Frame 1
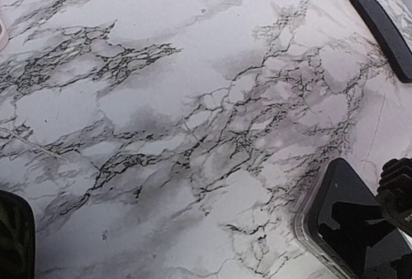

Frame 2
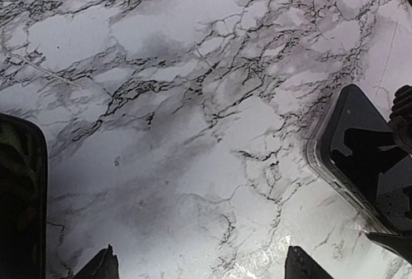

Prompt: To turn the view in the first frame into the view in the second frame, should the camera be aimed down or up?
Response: Down

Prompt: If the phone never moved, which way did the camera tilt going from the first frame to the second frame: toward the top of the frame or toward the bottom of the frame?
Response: Toward the bottom of the frame

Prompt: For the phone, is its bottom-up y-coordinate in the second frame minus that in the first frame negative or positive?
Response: Positive

